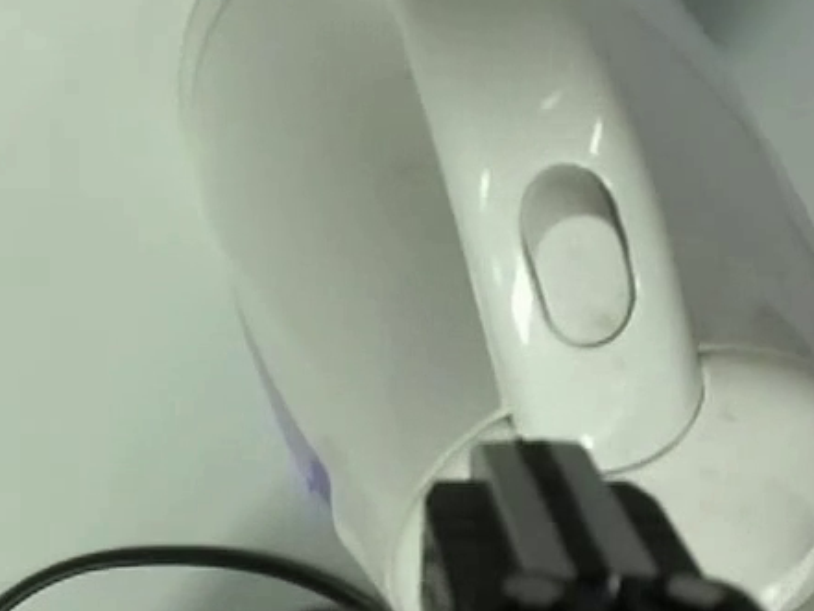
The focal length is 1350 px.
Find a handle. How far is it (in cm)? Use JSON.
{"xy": [536, 143], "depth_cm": 23.3}
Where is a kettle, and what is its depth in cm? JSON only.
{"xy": [528, 263], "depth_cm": 23.5}
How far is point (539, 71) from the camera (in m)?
0.236
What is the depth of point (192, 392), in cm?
53.8
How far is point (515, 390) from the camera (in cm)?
24.5
